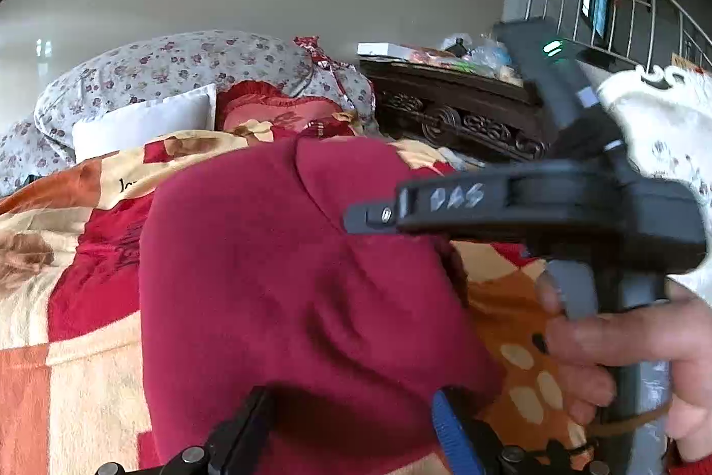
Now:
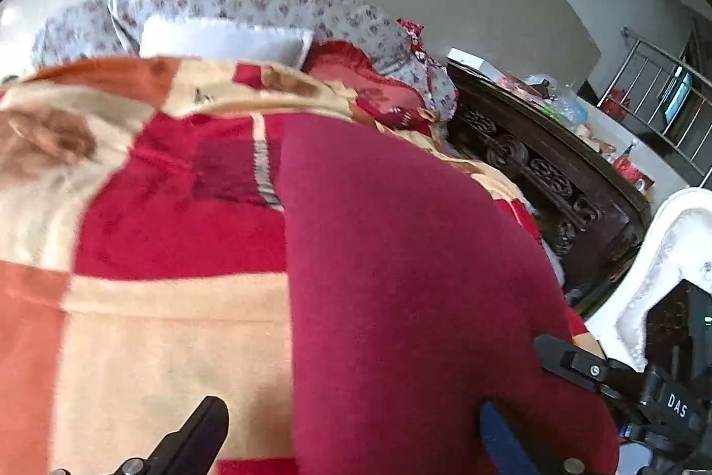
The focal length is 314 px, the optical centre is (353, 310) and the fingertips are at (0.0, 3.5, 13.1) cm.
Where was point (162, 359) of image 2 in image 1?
[103, 378]
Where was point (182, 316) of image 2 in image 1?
[110, 347]
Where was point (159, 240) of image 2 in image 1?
[94, 305]
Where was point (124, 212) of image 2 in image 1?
[72, 295]
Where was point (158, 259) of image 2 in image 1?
[94, 317]
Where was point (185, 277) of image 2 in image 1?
[110, 322]
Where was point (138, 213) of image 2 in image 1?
[80, 292]
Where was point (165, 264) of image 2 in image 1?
[99, 318]
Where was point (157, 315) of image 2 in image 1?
[96, 351]
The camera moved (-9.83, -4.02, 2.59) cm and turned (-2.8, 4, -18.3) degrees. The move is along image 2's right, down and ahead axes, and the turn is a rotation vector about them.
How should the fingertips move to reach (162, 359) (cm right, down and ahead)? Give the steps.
Match in image 1: (103, 378)
Lens distortion: too large to triangulate
Depth by eye ≈ 12.0 cm
Right of the camera ≈ -8.5 cm
Down from the camera ≈ 2.2 cm
Offset = (right, down, depth) − fingertips = (-8.5, 2.2, 12.0) − (0.0, 3.5, 13.1) = (-8.5, -1.3, -1.1) cm
Is that point where the fingertips would close? no
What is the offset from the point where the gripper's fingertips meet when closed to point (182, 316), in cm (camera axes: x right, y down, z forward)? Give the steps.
Match in image 1: (110, 347)
Lens distortion: too large to triangulate
Depth by eye ≈ 13.0 cm
Right of the camera ≈ -8.0 cm
Down from the camera ≈ 0.3 cm
Offset = (right, down, depth) − fingertips = (-8.0, 0.3, 13.0) − (0.0, 3.5, 13.1) = (-8.0, -3.2, -0.1) cm
Is that point where the fingertips would close? no
